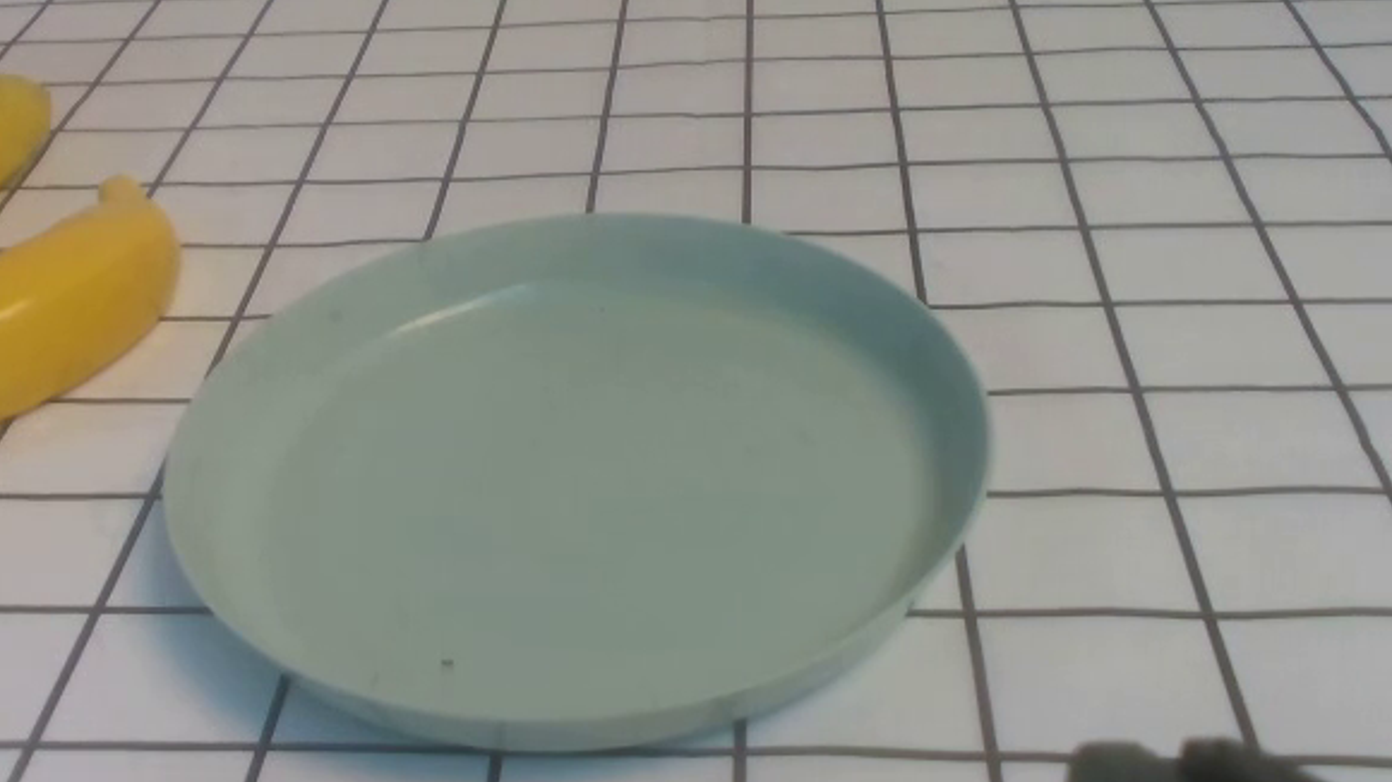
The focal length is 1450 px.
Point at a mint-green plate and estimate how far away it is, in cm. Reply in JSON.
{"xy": [555, 483], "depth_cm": 36.8}
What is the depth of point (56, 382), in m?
0.409
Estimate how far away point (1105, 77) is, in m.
0.526
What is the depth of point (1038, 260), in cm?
44.1
